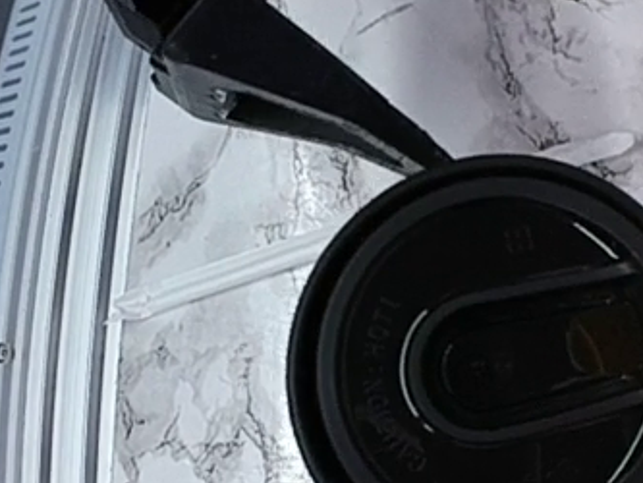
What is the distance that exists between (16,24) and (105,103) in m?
0.116

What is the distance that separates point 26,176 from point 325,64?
26.1cm

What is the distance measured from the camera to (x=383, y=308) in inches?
5.07

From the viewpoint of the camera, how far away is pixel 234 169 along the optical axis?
295mm

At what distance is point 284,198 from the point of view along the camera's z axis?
0.283 metres

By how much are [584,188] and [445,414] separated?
55 millimetres

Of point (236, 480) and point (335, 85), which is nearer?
point (335, 85)

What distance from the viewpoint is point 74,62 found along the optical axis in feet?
1.158

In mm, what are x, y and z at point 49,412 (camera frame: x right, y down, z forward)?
(-133, 84, 300)

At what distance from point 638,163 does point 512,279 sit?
0.471ft

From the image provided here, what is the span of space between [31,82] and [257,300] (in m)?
0.206

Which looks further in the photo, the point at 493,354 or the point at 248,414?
the point at 248,414

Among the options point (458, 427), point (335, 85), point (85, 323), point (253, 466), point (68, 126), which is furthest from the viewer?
point (68, 126)

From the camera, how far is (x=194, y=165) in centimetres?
30.4

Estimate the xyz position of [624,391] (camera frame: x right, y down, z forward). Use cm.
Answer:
(5.8, 2.9, 11.7)

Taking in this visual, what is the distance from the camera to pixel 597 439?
0.381 feet

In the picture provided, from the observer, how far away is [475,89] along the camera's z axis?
0.876ft

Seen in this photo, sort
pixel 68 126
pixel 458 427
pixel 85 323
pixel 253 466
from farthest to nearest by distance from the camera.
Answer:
pixel 68 126 > pixel 85 323 > pixel 253 466 > pixel 458 427

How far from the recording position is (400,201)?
0.135 meters

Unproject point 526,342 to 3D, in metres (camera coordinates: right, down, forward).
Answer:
(0.039, 0.020, 0.124)

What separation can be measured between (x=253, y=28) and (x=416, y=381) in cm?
7.8

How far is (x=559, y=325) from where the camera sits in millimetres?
124

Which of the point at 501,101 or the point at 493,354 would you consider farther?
the point at 501,101
